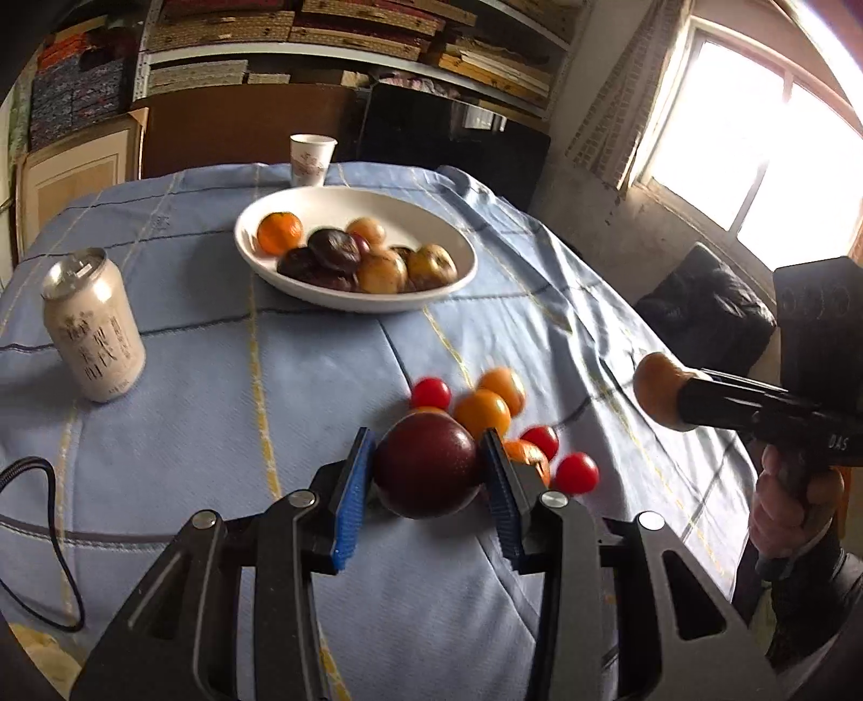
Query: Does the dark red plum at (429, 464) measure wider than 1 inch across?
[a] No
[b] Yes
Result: [b]
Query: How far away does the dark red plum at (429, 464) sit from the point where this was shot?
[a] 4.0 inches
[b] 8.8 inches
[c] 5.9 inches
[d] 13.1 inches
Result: [a]
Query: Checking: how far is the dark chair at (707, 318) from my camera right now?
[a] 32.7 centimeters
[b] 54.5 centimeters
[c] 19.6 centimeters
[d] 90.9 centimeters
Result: [d]
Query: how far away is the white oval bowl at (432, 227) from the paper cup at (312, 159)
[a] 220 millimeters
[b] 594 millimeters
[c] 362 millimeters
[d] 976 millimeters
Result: [a]
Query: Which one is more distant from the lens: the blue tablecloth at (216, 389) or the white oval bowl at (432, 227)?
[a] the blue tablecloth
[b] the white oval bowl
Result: [b]
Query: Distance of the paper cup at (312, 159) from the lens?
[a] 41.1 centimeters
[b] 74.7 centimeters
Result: [a]
